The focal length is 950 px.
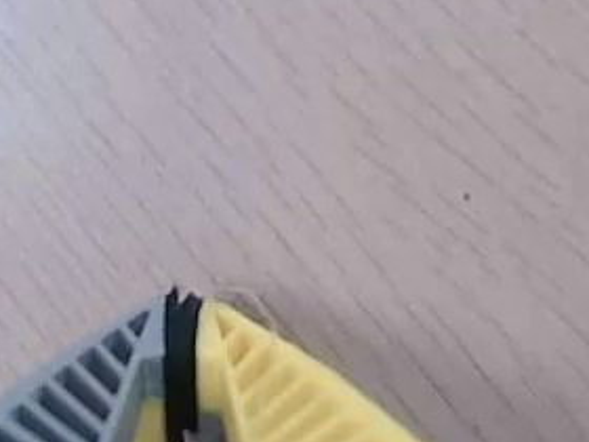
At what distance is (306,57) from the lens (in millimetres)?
128

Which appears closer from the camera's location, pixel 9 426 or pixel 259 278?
pixel 9 426

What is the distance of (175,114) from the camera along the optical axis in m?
0.129

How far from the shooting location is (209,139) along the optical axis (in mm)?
129

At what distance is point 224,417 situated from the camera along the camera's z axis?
112 millimetres

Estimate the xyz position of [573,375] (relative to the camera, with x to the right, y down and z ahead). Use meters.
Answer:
(0.037, 0.021, 0.133)

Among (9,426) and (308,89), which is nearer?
(9,426)

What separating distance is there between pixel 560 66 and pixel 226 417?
6.3cm

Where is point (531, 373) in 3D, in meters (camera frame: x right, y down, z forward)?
(0.032, 0.020, 0.133)

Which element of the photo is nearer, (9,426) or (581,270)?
(9,426)

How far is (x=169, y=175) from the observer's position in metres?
0.130

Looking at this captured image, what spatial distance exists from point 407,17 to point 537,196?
0.029m

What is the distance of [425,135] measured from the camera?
0.423 feet

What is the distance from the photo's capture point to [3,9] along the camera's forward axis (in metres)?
0.128

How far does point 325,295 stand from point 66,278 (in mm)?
36

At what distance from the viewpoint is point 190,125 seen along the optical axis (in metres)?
0.129

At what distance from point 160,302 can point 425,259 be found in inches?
1.42

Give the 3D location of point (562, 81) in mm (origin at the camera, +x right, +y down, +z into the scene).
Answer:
(35, -18, 128)

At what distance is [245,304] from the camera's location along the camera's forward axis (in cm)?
13.2
